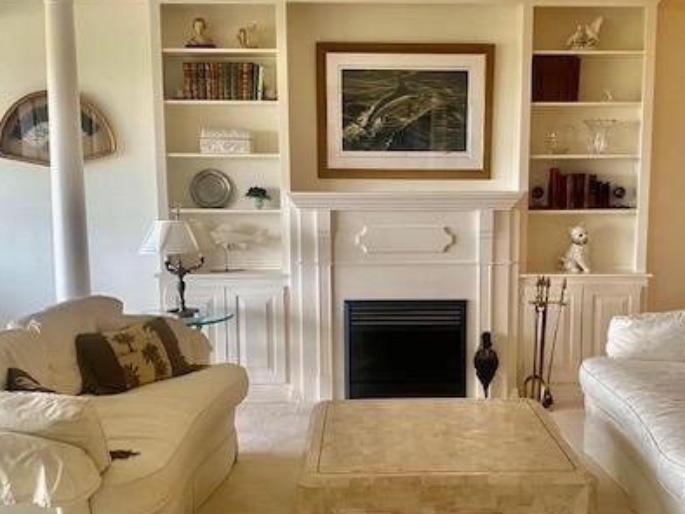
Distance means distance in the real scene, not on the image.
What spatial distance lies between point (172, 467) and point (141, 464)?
0.50 ft

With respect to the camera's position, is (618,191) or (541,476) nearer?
(541,476)

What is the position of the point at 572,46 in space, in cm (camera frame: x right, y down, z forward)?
(144, -132, 492)

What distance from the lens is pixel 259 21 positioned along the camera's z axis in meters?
5.16

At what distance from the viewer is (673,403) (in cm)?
315

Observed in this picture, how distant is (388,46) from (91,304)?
2401 millimetres

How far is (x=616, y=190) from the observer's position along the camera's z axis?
16.4 ft

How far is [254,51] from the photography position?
195 inches

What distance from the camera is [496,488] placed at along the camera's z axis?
2.64 meters

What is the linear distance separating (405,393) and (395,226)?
105cm

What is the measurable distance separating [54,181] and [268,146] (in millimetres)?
1289

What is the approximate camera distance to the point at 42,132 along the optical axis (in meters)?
5.22

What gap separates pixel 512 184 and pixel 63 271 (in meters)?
2.75

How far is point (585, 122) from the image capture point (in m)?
5.07

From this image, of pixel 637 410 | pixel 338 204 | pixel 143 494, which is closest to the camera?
pixel 143 494

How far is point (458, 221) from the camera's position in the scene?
4921mm

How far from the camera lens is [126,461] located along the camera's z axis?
105 inches

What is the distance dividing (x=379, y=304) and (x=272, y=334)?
697 millimetres

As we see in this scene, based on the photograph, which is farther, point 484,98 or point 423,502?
point 484,98

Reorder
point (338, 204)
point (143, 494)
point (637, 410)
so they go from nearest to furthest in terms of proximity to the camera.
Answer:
point (143, 494) → point (637, 410) → point (338, 204)

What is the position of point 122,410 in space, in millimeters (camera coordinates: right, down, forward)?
(-867, 613, 3241)

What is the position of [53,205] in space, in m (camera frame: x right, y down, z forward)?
(-1.66, -0.29, 4.81)

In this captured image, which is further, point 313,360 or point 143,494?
point 313,360
